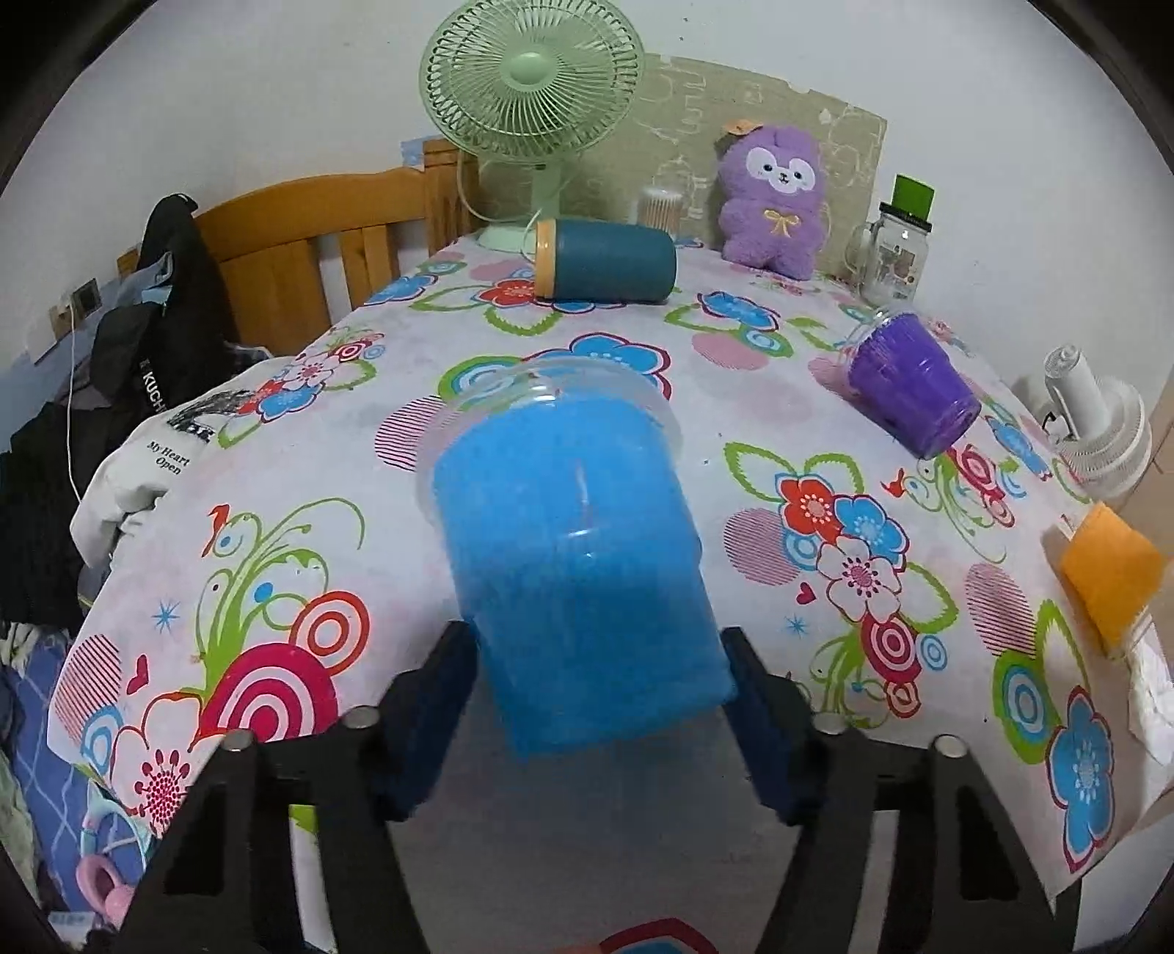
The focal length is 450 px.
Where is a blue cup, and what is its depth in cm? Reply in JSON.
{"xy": [579, 559], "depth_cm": 9.0}
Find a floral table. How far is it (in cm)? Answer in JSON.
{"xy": [310, 456], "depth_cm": 18.7}
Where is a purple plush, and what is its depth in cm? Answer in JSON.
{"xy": [771, 198], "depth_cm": 40.9}
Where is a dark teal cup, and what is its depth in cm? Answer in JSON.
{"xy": [606, 260], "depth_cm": 29.9}
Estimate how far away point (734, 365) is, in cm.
26.7
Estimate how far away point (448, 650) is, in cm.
9.7
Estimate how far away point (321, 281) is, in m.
0.611
